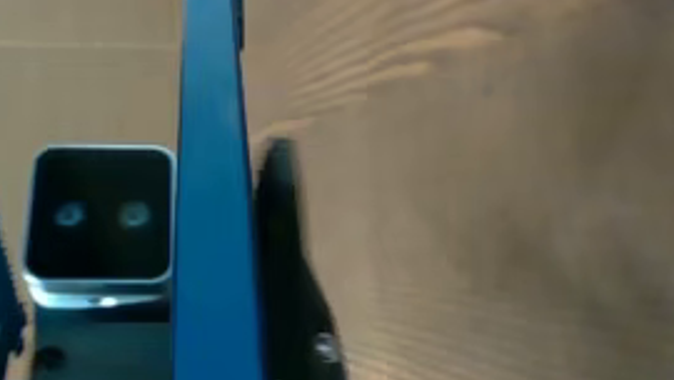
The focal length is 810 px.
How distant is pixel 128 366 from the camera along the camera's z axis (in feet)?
0.608

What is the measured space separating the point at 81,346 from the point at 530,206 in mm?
248

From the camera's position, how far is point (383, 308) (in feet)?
1.666

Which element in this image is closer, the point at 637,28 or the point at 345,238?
the point at 637,28

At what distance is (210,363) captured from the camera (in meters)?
0.078

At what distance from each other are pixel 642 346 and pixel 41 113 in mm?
594

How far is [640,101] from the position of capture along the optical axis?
1.089 ft

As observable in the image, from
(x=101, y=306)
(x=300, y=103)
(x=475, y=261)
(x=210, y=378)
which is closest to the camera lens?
(x=210, y=378)

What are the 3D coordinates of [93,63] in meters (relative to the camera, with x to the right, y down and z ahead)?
(-0.243, -0.126, 0.779)

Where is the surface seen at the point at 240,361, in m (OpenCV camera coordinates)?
(-0.009, 0.016, 0.078)

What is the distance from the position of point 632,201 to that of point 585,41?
0.071 metres

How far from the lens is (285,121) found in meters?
0.647

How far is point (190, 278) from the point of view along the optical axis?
85 mm

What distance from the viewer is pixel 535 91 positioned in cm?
38.4

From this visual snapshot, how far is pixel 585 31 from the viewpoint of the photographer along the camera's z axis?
0.357 metres

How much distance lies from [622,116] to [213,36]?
25.6cm

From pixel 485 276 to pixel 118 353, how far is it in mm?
260

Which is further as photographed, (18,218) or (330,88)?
(18,218)

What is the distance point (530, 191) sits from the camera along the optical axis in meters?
0.388

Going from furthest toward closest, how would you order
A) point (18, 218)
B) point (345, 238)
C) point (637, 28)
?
point (18, 218), point (345, 238), point (637, 28)

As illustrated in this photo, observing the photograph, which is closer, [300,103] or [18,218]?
[300,103]

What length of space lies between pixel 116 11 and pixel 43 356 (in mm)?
669

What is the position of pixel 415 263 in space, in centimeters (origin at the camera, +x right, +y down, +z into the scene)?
(4.2, 4.2, 47.5)
